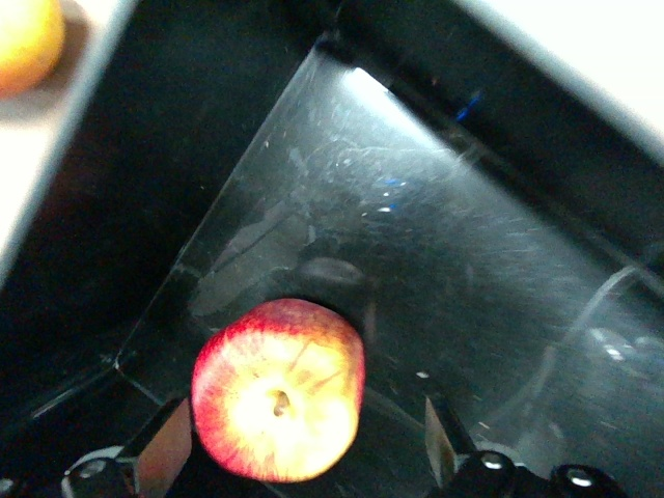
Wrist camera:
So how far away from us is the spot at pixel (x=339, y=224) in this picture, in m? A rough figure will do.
Depth: 0.20 m.
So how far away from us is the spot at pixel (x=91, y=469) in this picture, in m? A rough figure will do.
Depth: 0.10 m.
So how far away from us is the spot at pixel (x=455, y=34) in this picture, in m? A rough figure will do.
Depth: 0.10 m.
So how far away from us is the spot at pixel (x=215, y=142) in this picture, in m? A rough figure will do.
Depth: 0.17 m.
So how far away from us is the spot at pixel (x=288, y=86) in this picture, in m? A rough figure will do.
Depth: 0.19 m.
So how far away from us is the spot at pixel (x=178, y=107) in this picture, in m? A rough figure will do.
Depth: 0.13 m.
